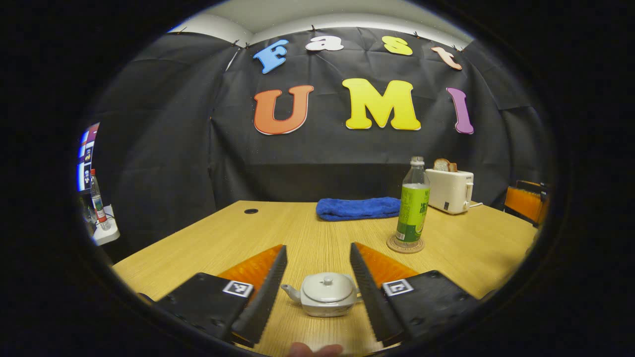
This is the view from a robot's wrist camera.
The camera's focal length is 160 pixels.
What's the distance from my viewpoint to the folded blue towel near (358,208) (millimetres)? Just the number. Answer: 489
What's the distance from my viewpoint to the white toaster near (450,190) (millimetres)? Just the number. Answer: 375
What's the distance from my viewpoint to pixel (342,157) (millimetres)? Just the number. Answer: 612
What's the distance from my viewpoint to the small white teapot near (325,295) (millimetres)? Just the number. Answer: 97
What's the distance from my viewpoint to the table near (214,247) (millimetres)? Just the number. Answer: 259
What's the distance from my viewpoint to pixel (275,108) (millimetres)? Just the number. Answer: 655
